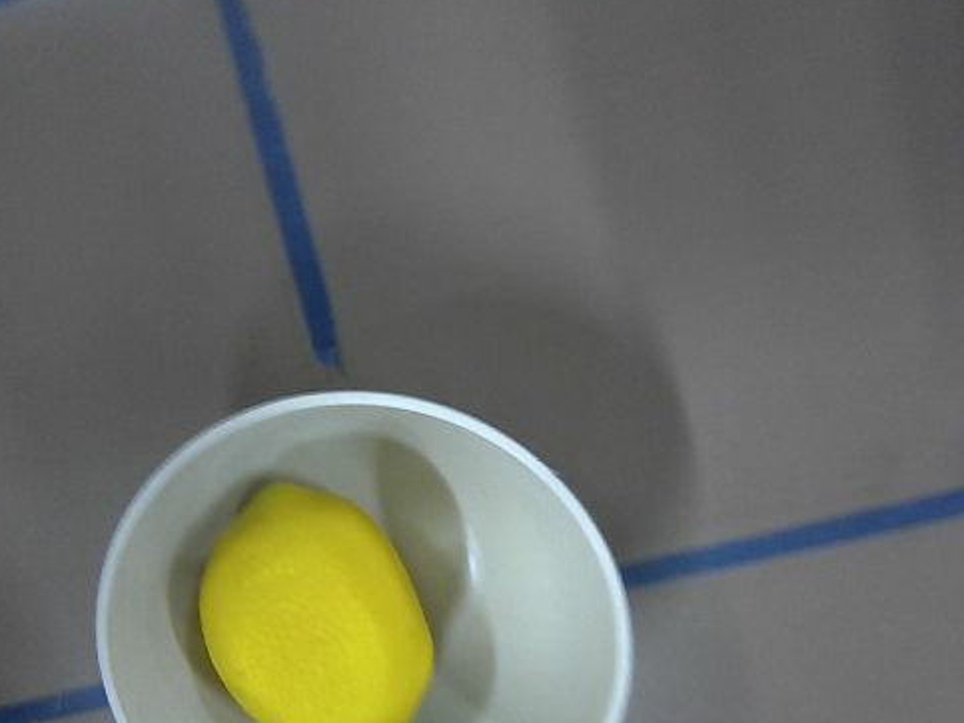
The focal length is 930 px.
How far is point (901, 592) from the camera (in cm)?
31.9
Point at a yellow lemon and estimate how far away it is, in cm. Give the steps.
Location: (314, 626)
Edge pixels: (208, 566), (430, 677)
Span in pixels = √((430 - 208)² + (677 - 566)²) = 248 px
True span ≈ 7.6 cm
Distance from the camera = focal length · true span / span in pixels = 930 · 7.6 / 248 = 28.5 cm
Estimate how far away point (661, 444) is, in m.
0.311
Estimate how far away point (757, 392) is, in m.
0.305
